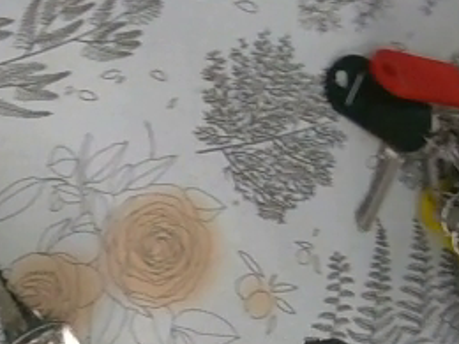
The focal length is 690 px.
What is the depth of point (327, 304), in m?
0.255
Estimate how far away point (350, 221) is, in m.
0.254
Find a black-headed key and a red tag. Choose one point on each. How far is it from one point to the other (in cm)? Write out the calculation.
Black-headed key: at (371, 119), depth ≈ 24.8 cm
Red tag: at (426, 78), depth ≈ 25.1 cm
Offset across the image ≈ 2.6 cm
Depth offset = 25.1 - 24.8 = 0.3 cm
Distance = sqrt(offset across the image^2 + depth offset^2) = sqrt(2.6^2 + 0.3^2) = 2.6 cm
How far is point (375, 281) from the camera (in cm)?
26.2
